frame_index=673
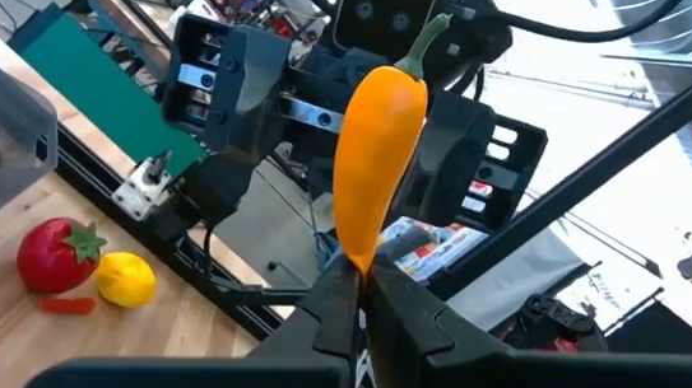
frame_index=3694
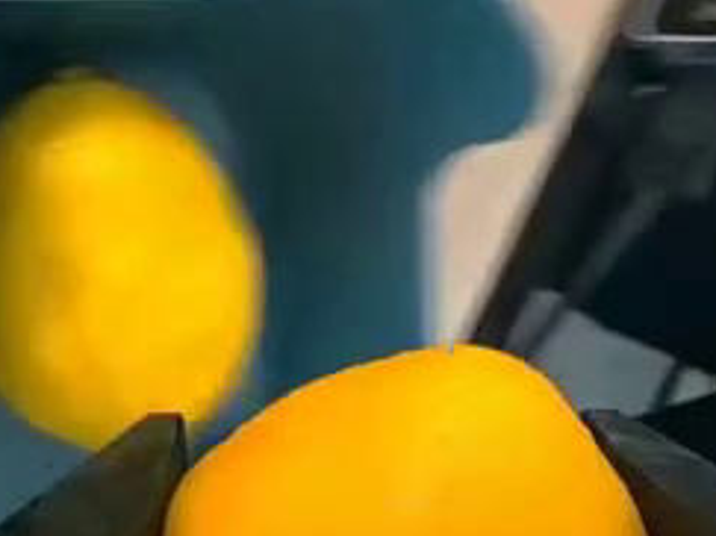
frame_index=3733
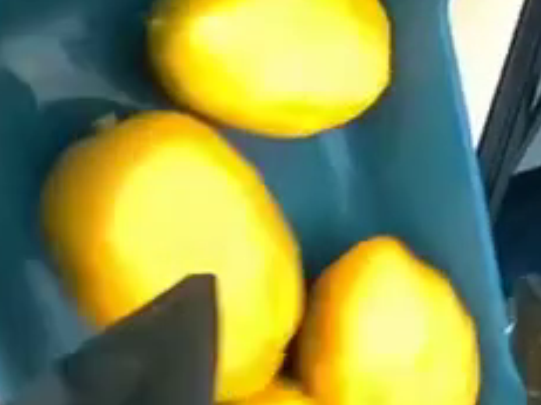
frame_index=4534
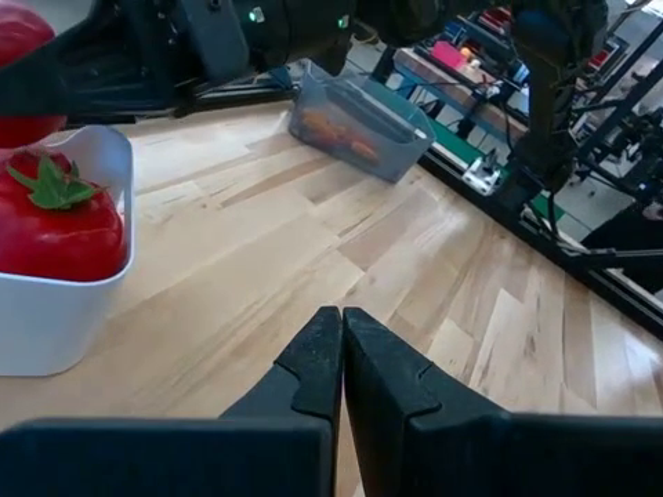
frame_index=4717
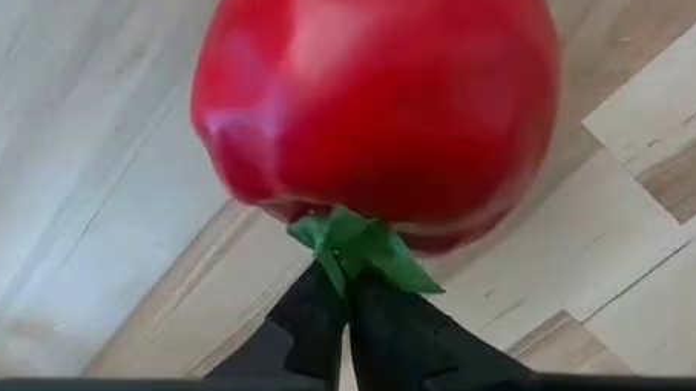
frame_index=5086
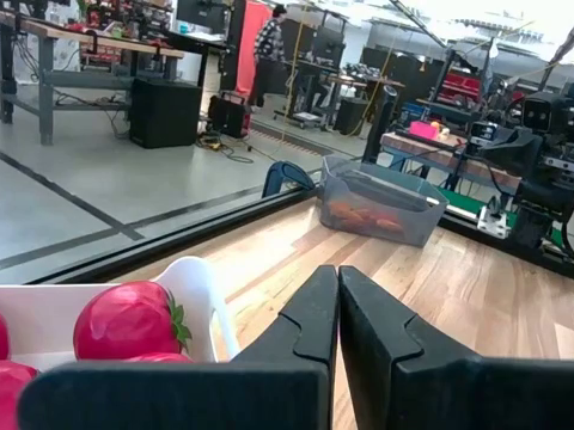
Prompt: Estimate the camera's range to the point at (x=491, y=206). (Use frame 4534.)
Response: Roughly 74.1 centimeters

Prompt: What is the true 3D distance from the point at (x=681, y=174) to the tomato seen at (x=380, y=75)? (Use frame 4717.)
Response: Roughly 10.3 centimeters

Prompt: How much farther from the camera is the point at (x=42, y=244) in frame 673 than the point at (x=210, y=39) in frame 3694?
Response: 17.3 centimeters

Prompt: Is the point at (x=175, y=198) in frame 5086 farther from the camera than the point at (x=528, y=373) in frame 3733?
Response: Yes

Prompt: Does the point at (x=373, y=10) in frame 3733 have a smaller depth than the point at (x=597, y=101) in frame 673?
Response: Yes

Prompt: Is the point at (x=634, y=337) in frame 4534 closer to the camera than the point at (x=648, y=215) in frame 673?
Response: Yes

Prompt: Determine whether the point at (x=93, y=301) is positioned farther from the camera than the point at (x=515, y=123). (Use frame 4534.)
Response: No

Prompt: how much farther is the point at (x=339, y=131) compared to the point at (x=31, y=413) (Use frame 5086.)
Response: Roughly 551.7 centimeters

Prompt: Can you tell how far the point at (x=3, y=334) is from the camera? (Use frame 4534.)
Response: Roughly 18.6 centimeters

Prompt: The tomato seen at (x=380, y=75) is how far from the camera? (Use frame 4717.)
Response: Roughly 8.4 centimeters

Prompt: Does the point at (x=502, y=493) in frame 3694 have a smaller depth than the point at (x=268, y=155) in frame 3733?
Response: Yes

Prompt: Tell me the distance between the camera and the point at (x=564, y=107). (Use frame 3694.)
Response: Roughly 29.4 centimeters

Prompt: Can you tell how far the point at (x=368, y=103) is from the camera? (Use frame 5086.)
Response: Roughly 527.9 centimeters

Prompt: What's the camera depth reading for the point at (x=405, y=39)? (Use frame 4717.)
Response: Roughly 8.3 centimeters

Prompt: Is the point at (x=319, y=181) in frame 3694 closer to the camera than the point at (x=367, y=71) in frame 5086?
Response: Yes

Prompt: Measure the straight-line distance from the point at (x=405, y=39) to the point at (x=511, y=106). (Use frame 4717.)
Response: Roughly 2.3 centimeters

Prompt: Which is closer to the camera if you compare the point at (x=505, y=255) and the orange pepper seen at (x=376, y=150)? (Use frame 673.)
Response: The orange pepper seen at (x=376, y=150)

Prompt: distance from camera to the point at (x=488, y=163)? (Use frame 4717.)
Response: Roughly 9.2 centimeters

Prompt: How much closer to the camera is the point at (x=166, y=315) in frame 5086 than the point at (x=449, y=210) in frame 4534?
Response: 43.7 centimeters

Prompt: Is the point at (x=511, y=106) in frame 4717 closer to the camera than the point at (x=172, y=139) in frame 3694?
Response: Yes

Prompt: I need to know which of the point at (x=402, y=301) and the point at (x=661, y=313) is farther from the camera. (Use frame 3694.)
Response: The point at (x=661, y=313)

